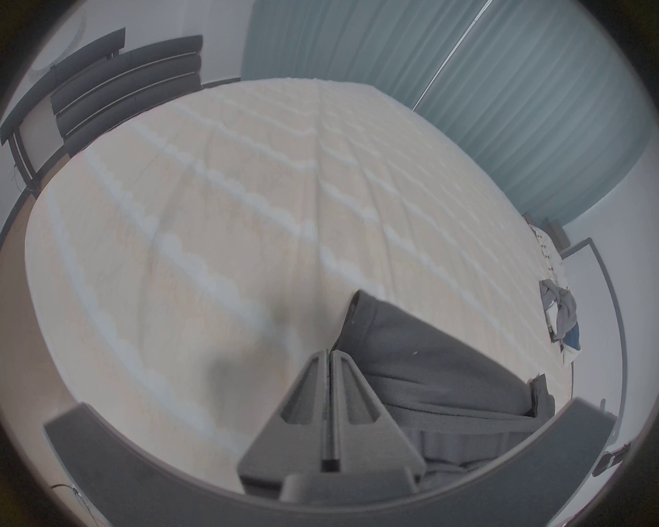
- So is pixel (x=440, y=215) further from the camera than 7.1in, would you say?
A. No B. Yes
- B. Yes
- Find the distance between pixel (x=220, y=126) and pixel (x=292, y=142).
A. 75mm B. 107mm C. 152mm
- B. 107mm
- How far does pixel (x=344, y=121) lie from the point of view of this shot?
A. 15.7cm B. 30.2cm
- B. 30.2cm
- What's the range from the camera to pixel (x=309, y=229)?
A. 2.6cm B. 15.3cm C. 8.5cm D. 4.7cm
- B. 15.3cm
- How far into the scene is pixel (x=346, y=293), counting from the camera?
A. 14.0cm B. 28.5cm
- A. 14.0cm
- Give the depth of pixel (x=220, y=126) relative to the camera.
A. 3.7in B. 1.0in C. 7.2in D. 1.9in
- C. 7.2in
